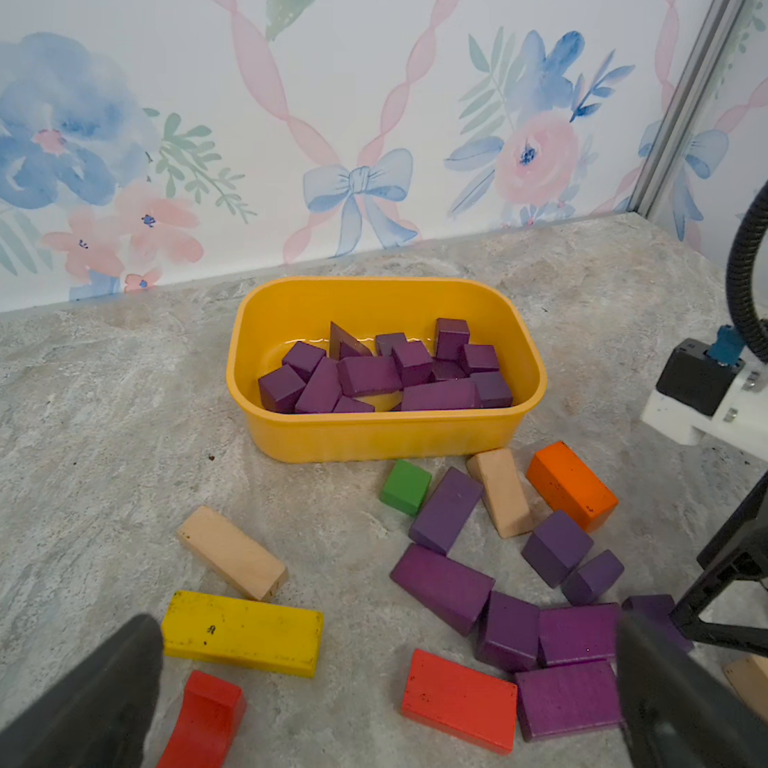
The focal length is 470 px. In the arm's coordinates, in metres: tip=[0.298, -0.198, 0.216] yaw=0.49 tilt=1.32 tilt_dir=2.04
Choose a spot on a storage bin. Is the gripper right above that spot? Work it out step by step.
Storage bin: pixel (383, 435)
Going straight down, the gripper lands: below the image
Error right in the image ≈ 0.008 m
Error up in the image ≈ 0.186 m
Image right, in the arm's axes = (cos(yaw), sin(yaw)) = (cos(0.49), sin(0.49)) = (0.882, 0.471)
Image up, in the arm's axes = (-sin(yaw), cos(yaw)) = (-0.471, 0.882)
Move = error right · image right + error up · image up = 0.008 · (0.882, 0.471) + 0.186 · (-0.471, 0.882) = (-0.081, 0.168) m
New position = tip + move = (0.298, -0.198) + (-0.081, 0.168) = (0.217, -0.030) m
Distance to move = √((-0.081)² + 0.168²) = 0.187 m
Lined up (within 0.02 m)? 0.187 ≥ 0.02, so no
